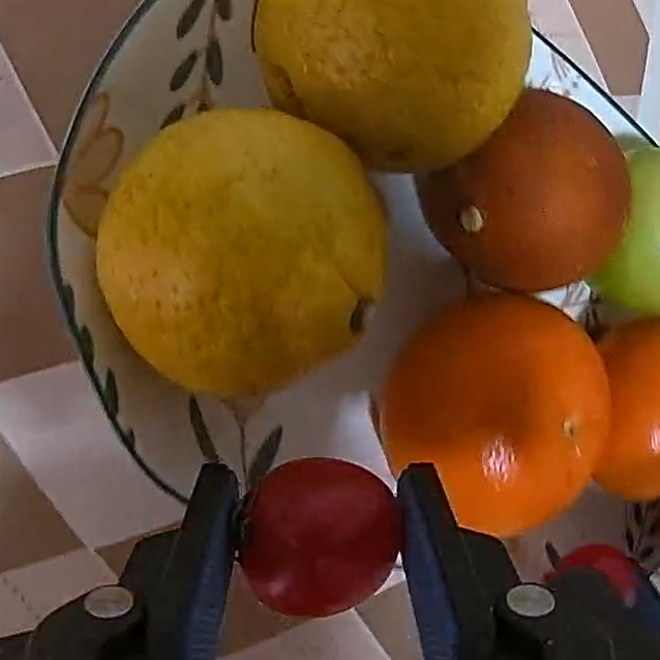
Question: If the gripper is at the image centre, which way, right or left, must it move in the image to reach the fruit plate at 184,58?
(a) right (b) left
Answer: b

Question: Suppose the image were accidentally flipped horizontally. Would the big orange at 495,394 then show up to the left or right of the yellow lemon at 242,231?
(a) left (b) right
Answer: a

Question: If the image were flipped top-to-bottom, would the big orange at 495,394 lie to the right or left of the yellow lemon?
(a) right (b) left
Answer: a

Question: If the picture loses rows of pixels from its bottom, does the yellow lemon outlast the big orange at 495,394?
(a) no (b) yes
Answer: b

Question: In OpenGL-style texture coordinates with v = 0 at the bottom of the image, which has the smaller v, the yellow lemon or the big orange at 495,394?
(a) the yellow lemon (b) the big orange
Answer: b

